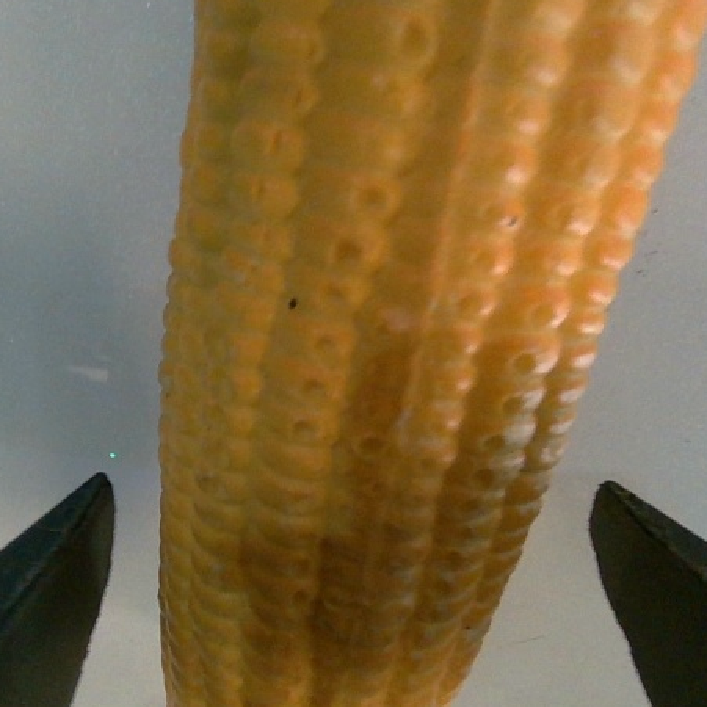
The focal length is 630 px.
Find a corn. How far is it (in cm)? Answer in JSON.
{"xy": [348, 370], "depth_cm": 5.9}
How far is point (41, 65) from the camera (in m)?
0.096
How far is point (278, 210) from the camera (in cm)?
5.7
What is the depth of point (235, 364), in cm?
6.2
